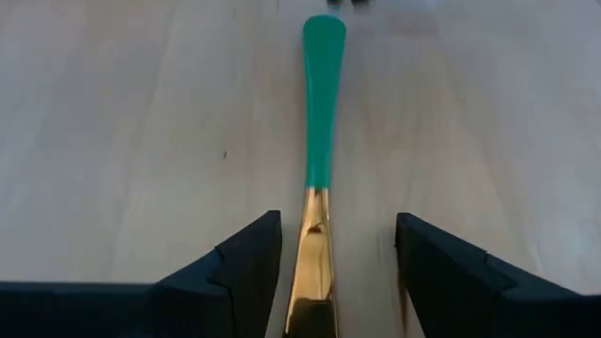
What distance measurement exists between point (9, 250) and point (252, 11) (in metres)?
0.149

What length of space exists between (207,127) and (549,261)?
0.136 m

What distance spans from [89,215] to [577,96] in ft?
0.684

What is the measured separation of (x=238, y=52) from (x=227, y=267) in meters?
0.117

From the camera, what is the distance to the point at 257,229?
89 mm

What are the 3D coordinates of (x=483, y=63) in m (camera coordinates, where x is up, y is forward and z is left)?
(0.050, 0.147, -0.087)

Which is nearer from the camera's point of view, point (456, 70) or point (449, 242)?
point (449, 242)

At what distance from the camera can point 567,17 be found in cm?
16.2

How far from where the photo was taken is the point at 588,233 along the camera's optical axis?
10.8cm

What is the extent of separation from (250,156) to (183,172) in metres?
0.027

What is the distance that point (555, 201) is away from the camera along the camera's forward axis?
0.114m

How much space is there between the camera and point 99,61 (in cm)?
15.0

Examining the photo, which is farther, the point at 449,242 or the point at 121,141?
the point at 121,141

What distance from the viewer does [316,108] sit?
0.417ft

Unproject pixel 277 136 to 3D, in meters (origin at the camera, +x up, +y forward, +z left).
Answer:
(0.013, 0.129, 0.009)

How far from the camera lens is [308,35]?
0.474 feet

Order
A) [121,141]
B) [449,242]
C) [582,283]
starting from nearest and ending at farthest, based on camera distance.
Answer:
[449,242]
[582,283]
[121,141]

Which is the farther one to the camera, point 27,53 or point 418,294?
point 27,53

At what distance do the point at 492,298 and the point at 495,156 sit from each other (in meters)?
0.085

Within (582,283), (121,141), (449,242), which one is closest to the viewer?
(449,242)

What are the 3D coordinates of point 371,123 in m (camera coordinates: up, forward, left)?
(0.019, 0.132, -0.030)

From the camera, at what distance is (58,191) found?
0.118 meters

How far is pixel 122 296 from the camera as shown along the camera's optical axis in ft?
0.116
